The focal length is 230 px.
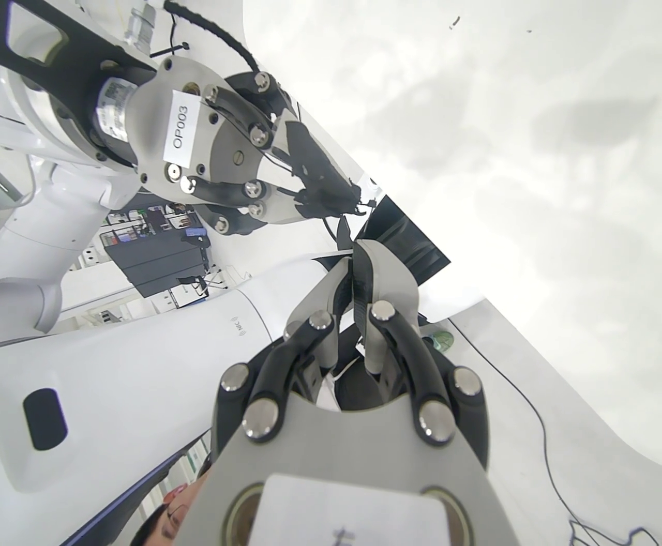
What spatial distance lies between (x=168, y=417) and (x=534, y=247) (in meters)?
0.538

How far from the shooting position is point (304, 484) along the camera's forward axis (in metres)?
0.048

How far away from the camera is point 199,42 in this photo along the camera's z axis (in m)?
2.142

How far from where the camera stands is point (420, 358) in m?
0.072

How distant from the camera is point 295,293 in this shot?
1.664ft

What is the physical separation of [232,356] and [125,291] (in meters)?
5.995

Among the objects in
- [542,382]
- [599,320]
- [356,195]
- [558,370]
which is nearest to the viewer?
[356,195]

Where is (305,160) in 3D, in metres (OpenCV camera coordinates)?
(-0.018, -0.037, 0.091)

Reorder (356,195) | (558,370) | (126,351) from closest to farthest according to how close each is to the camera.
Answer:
(356,195), (558,370), (126,351)

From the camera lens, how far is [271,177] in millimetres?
2035

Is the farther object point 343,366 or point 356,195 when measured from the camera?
point 343,366

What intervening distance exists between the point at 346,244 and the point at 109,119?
0.900 m

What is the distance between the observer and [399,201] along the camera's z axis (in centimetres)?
37.9

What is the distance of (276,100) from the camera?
0.117 metres

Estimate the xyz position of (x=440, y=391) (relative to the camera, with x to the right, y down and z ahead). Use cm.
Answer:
(2.5, 3.8, 6.4)

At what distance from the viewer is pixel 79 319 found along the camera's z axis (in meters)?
4.492

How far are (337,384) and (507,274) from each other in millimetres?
961

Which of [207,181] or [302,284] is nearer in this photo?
[207,181]

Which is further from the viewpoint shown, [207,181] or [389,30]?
[389,30]

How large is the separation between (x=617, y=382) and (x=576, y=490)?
55.74 inches

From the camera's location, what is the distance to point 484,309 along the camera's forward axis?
3.462 ft

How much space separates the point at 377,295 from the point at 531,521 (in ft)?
7.051

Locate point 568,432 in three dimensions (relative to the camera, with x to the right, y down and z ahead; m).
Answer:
(0.923, 0.754, 0.978)
